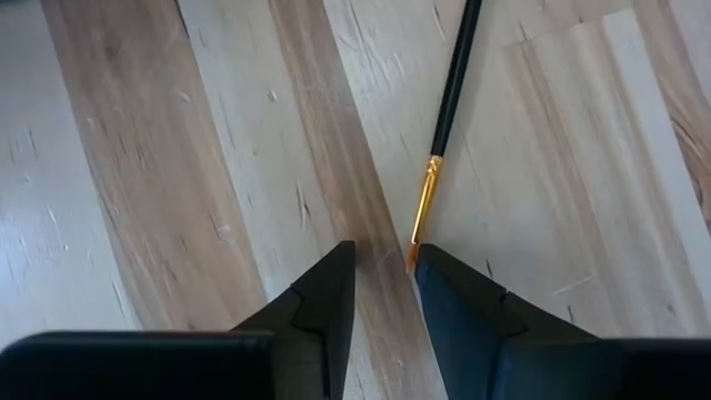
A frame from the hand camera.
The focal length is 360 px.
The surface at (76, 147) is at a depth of 113mm.
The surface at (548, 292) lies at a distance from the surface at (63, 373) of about 111mm.
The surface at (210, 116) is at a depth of 111mm.
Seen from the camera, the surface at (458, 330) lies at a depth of 77mm.
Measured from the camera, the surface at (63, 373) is 35mm away.
